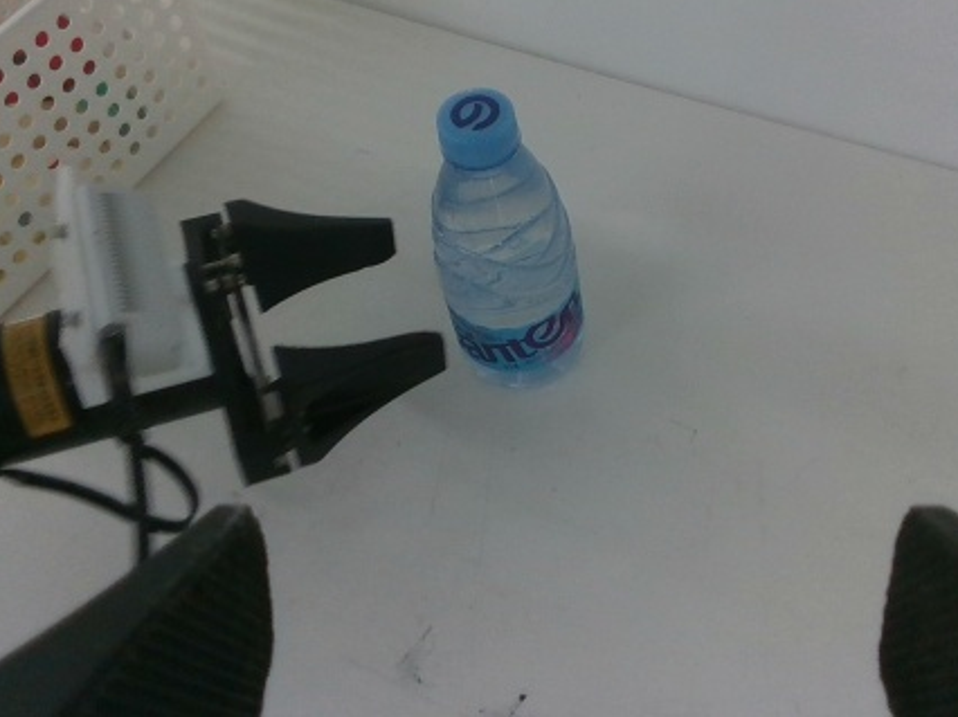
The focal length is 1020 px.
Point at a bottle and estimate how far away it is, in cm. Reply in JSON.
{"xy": [504, 246], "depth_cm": 43.3}
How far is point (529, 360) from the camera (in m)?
0.498
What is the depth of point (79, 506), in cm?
51.0
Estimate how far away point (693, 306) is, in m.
0.550
